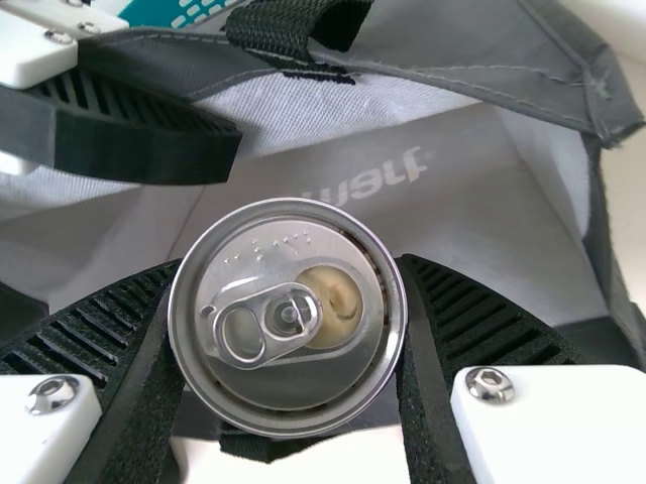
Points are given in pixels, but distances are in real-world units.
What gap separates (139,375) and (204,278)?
27 mm

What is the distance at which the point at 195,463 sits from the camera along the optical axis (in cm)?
38.3

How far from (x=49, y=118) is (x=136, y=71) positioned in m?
0.037

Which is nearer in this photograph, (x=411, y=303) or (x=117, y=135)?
(x=411, y=303)

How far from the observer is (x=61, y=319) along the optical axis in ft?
0.277

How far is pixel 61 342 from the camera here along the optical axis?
7.9 centimetres

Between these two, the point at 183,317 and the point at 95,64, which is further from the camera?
the point at 95,64

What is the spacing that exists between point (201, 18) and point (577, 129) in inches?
28.44

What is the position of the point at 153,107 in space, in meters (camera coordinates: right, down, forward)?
(-0.059, -0.046, 0.136)

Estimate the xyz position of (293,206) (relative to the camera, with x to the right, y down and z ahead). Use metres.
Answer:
(-0.007, -0.008, 0.096)

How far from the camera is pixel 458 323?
3.38 inches

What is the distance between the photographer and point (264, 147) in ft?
0.543

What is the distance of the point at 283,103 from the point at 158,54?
0.150 feet

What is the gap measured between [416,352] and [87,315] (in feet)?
0.233

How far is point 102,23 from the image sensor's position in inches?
6.03

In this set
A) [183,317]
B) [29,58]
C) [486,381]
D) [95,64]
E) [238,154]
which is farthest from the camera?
[238,154]

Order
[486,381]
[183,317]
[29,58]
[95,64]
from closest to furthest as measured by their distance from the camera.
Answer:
1. [486,381]
2. [183,317]
3. [29,58]
4. [95,64]

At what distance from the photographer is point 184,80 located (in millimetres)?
143

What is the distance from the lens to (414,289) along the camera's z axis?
0.099 m

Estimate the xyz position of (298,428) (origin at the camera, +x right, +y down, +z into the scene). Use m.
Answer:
(-0.006, 0.042, 0.089)

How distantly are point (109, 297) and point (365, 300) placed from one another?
62 millimetres

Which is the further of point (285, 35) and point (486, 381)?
point (285, 35)

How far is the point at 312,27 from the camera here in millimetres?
108
